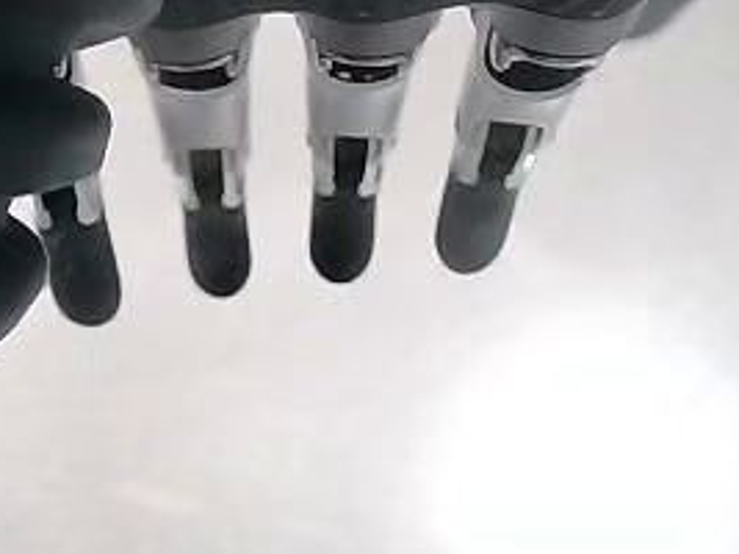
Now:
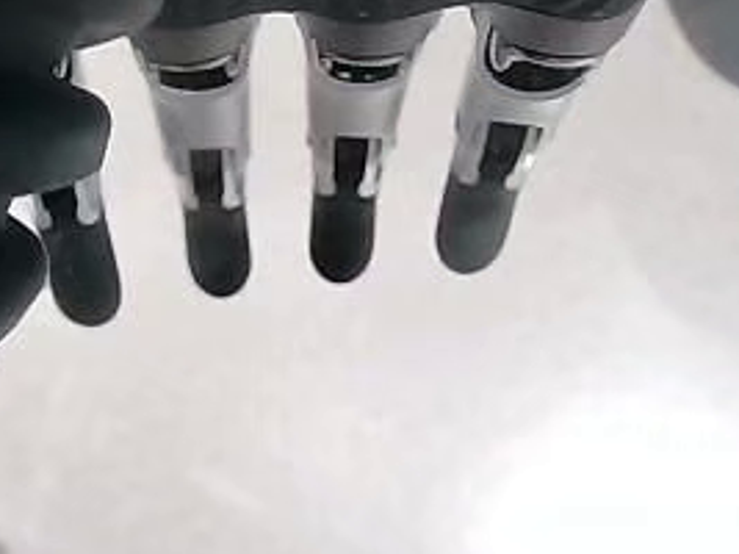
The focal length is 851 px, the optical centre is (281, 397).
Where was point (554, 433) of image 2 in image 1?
[457, 392]
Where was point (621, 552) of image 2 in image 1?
[540, 489]
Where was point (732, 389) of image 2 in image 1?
[609, 316]
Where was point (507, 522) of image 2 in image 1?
[431, 484]
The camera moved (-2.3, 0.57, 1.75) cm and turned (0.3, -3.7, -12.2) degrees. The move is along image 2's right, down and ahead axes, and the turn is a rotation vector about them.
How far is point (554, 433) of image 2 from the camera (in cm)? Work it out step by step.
Match in image 1: (457, 392)
Lens distortion: small
Corrected for the turn = (457, 392) rotated by (-0.3, 3.7, 12.2) degrees = (511, 440)
Shift in x = 511 - 554 = -43 px
Pixels from centre = 511 - 281 = 230 px
Depth = (focal length * move right - pixels from centre * move ahead) / shift = (851 * (-2.3) - 230 * 1.75) / (-43) = (-1957.3 - 402.5) / (-43) = -2359.8 / (-43) = 54.9 cm
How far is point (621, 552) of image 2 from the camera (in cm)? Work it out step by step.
Match in image 1: (540, 489)
Lens distortion: small
Corrected for the turn = (540, 489) rotated by (-0.3, 3.7, 12.2) degrees = (575, 555)
Shift in x = 575 - 621 = -46 px
Pixels from centre = 575 - 281 = 294 px
Depth = (focal length * move right - pixels from centre * move ahead) / shift = (851 * (-2.3) - 294 * 1.75) / (-46) = (-1957.3 - 514.5) / (-46) = -2471.8 / (-46) = 53.7 cm
